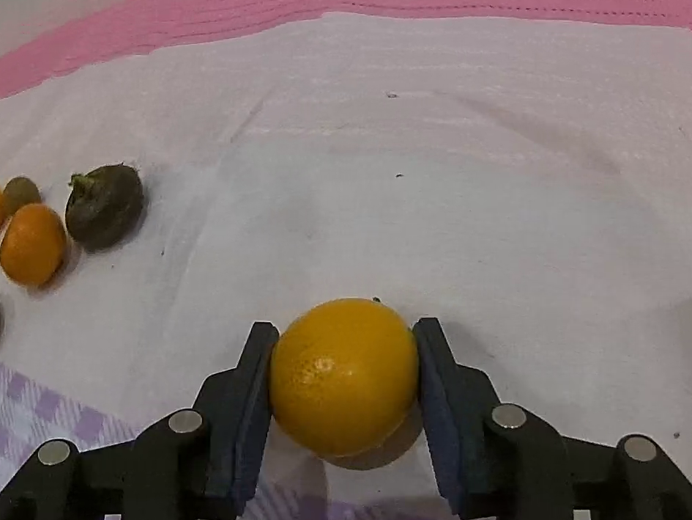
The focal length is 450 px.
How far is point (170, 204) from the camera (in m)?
0.190
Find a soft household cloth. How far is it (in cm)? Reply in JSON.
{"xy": [661, 228], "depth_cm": 12.7}
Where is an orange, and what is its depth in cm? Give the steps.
Position in the image: (344, 367)
Edges: (269, 378), (417, 378)
Size in pixels = 417 - 269 = 148 px
Real size ~ 3.4 cm
Distance = focal length * real size / size in pixels = 450 * 3.4 / 148 = 10.3 cm
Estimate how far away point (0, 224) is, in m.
0.225
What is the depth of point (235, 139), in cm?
20.4
